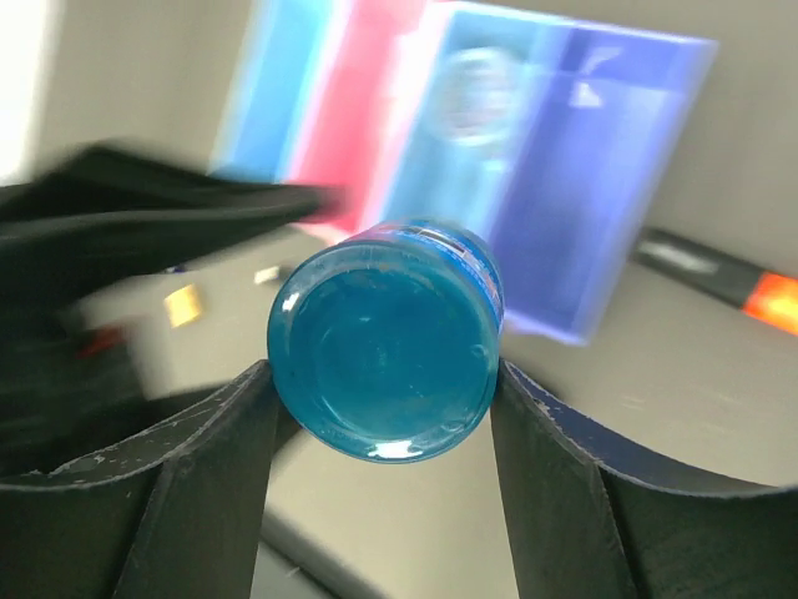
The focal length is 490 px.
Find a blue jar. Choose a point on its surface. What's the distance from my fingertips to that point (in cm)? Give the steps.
Where the fingertips would meet: pixel (386, 370), depth ≈ 14.9 cm
Blue jar: pixel (387, 323), depth ≈ 13.4 cm
Forward = object depth - fingertip depth = 13.4 - 14.9 = -1.5 cm
Right of the fingertips ≈ 0.0 cm
Down from the fingertips ≈ -1.5 cm
Total distance = √(forward² + right² + down²) = √((-1.5)² + 0.0² + (-1.5)²) = 2.1 cm
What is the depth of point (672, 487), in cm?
5.9
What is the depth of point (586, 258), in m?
0.330
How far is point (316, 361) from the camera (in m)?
0.139
